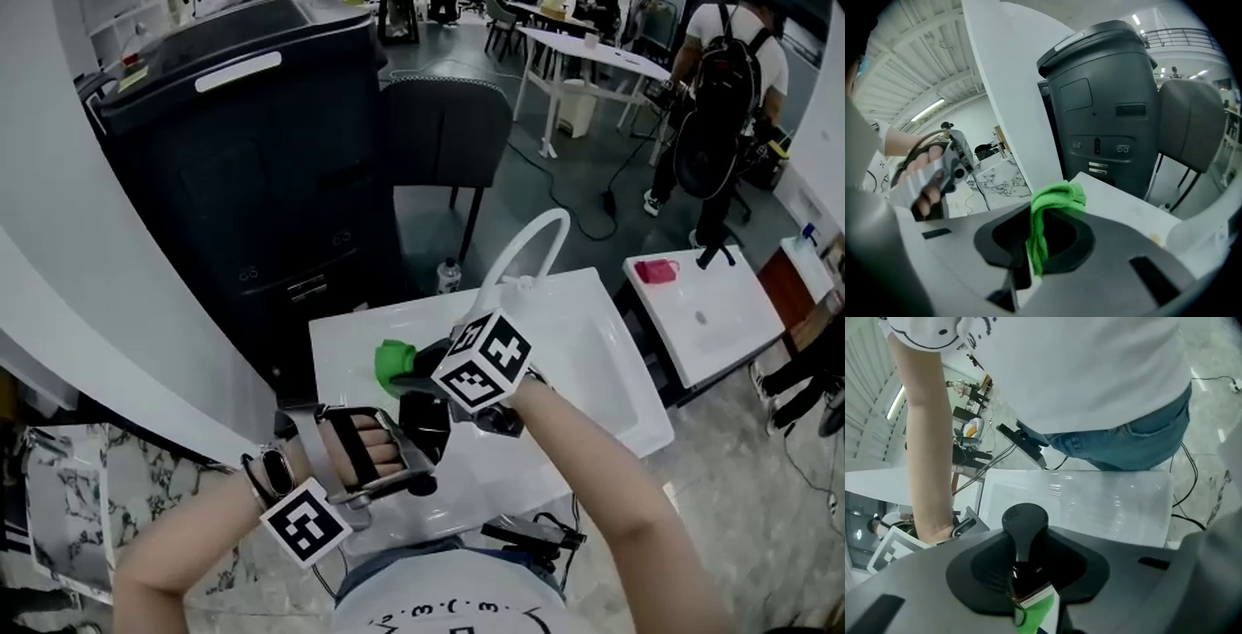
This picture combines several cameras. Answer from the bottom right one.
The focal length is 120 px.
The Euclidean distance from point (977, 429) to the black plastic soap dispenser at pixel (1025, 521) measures 3.651 metres.
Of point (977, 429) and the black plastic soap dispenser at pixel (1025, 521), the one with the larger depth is point (977, 429).
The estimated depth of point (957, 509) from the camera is 0.966 metres.
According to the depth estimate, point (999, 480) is 0.521 metres from the camera.
